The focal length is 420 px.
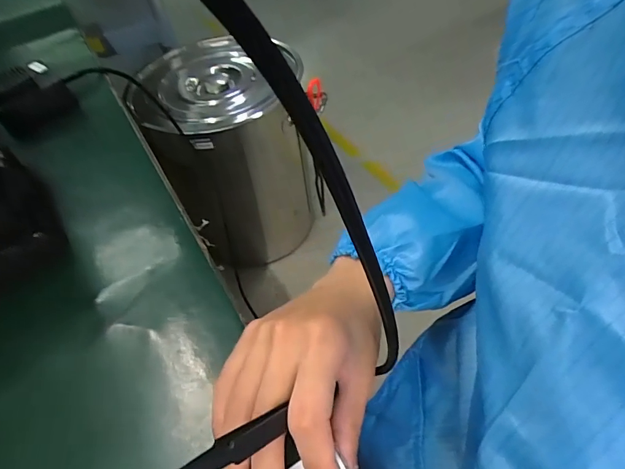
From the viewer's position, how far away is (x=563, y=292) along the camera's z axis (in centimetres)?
18.9

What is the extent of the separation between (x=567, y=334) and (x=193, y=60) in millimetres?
1102

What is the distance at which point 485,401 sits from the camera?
221 millimetres

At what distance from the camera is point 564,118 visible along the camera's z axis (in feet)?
0.641

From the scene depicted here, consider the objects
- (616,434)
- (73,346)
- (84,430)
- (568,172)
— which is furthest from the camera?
(73,346)

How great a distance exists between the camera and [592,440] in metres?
0.176

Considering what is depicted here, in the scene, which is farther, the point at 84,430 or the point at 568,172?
the point at 84,430

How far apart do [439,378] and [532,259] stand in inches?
7.79

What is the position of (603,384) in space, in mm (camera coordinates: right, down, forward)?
(123, 63, 176)

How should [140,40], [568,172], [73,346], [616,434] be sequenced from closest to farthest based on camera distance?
1. [616,434]
2. [568,172]
3. [73,346]
4. [140,40]

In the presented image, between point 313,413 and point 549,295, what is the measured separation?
12.4 centimetres

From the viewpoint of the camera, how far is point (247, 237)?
1240 mm

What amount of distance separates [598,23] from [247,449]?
0.241m

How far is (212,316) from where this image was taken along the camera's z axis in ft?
0.908

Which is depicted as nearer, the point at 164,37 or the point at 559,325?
the point at 559,325

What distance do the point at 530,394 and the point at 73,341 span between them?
10.97 inches

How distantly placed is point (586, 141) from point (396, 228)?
135 mm

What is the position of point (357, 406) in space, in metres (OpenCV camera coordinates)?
(0.025, 0.095, 0.229)

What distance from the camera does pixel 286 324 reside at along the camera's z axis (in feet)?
0.742

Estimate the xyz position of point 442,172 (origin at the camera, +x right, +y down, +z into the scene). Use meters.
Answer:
(0.121, -0.058, 0.387)

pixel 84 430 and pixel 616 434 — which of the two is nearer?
pixel 616 434

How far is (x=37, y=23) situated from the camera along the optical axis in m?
0.781

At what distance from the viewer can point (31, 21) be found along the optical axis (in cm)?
77.4
